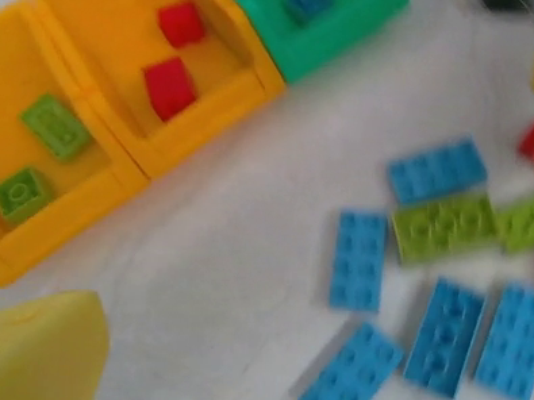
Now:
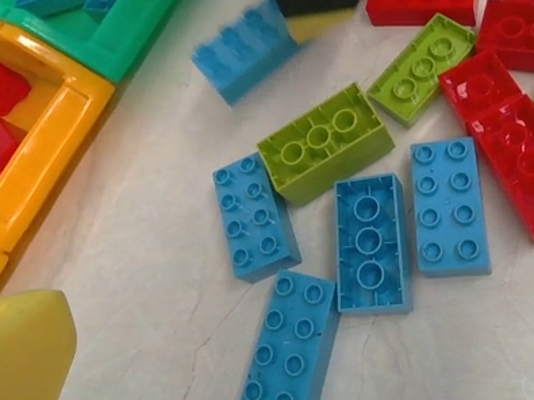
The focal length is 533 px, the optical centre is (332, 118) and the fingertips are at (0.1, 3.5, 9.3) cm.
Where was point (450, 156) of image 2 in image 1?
out of view
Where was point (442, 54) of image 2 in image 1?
out of view
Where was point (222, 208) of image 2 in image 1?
[338, 243]
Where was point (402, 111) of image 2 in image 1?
[511, 240]
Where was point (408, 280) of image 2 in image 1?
[461, 381]
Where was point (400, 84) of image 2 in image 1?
[520, 216]
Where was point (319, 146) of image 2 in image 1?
[441, 234]
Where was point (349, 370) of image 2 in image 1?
out of view
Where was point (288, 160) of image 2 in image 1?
[413, 235]
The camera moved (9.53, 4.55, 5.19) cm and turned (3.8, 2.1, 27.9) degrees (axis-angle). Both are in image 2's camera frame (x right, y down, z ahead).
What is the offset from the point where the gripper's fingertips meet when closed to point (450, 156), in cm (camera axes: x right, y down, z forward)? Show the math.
In image 1: out of view, so can't triangulate
Depth by eye ≈ 25.7 cm
Right of the camera = (x - centre x) × depth / focal length = (450 - 332) × 25.7 / 533 = 5.7 cm
Down from the camera = (y - centre y) × depth / focal length = (156 - 118) × 25.7 / 533 = 1.8 cm
Offset = (right, down, depth) - fingertips = (5.7, 1.8, 25.7) - (0.1, 3.5, 9.3) = (5.6, -1.7, 16.4) cm
Between the fingers? no
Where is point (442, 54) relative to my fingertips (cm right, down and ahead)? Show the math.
In image 1: out of view, so can't triangulate
Depth by eye ≈ 29.6 cm
Right of the camera = (x - centre x) × depth / focal length = (442 - 332) × 29.6 / 533 = 6.1 cm
Down from the camera = (y - centre y) × depth / focal length = (54 - 118) × 29.6 / 533 = -3.6 cm
Offset = (right, down, depth) - fingertips = (6.1, -3.6, 29.6) - (0.1, 3.5, 9.3) = (6.0, -7.1, 20.3) cm
Between the fingers? no
